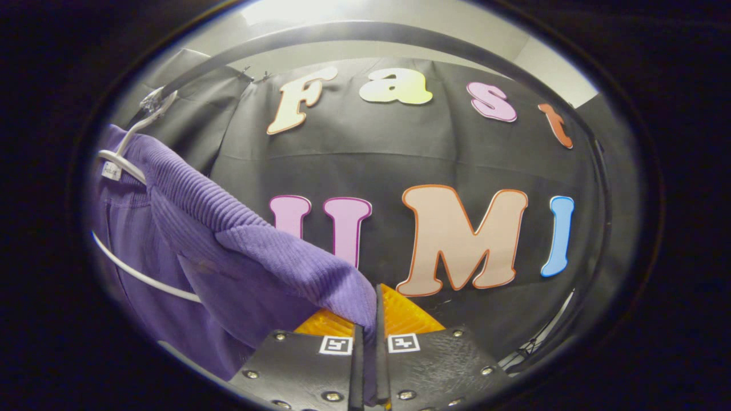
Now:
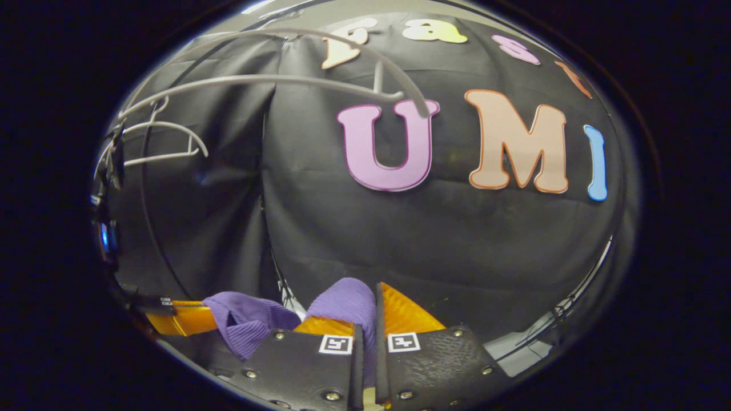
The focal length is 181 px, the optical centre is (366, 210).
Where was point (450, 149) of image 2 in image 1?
[380, 257]
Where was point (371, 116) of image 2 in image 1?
[301, 211]
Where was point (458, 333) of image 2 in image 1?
on the gripper
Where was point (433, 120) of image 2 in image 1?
[363, 225]
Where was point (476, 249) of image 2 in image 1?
hidden
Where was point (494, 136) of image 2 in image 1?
[430, 245]
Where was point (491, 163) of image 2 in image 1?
[422, 274]
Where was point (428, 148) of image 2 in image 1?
[354, 258]
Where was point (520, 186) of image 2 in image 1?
[455, 289]
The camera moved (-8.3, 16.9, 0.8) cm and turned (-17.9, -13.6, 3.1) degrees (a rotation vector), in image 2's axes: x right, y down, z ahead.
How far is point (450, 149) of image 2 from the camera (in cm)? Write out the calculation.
Match in image 1: (380, 257)
Lens distortion: too large to triangulate
Depth by eye: about 40.5 cm
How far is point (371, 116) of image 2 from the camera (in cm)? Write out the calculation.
Match in image 1: (301, 211)
Lens distortion: too large to triangulate
Depth by eye: about 46.7 cm
